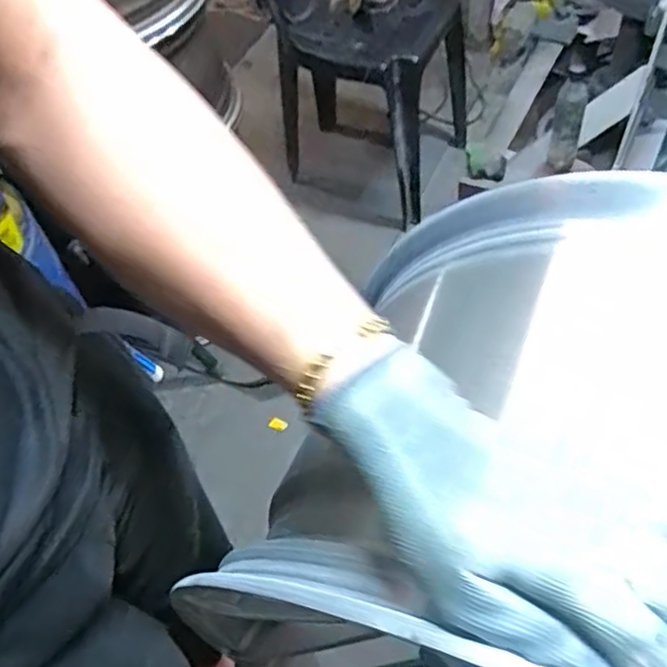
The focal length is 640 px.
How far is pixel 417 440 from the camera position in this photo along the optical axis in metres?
0.231

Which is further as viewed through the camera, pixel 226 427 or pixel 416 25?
pixel 416 25

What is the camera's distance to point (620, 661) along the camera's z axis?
190 mm

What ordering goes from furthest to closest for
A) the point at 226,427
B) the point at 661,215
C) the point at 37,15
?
the point at 226,427 > the point at 661,215 > the point at 37,15

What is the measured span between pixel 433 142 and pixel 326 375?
1597mm

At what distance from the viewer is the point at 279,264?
0.277 m

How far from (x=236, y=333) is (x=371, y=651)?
1.143 feet

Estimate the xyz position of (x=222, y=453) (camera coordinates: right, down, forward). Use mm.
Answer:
(-216, 248, 1284)

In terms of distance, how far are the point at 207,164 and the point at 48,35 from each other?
0.217ft

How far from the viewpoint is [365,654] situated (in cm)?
49.1

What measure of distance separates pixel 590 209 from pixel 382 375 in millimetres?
211

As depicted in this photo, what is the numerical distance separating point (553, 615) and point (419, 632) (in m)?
0.050

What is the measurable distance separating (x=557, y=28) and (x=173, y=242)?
1.558 meters

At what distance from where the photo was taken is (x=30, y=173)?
297 mm

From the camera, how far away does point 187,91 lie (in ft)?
0.993

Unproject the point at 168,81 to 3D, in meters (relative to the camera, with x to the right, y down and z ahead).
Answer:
(-0.065, -0.098, 0.300)

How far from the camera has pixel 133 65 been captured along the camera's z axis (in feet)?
0.959

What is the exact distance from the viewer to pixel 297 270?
0.279 m

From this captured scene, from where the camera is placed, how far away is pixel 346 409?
241 millimetres

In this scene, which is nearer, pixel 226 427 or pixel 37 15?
pixel 37 15

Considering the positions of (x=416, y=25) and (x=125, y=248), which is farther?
(x=416, y=25)

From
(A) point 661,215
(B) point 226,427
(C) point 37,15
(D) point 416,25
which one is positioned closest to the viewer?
(C) point 37,15

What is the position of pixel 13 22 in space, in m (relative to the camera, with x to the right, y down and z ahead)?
(-0.112, -0.106, 0.270)
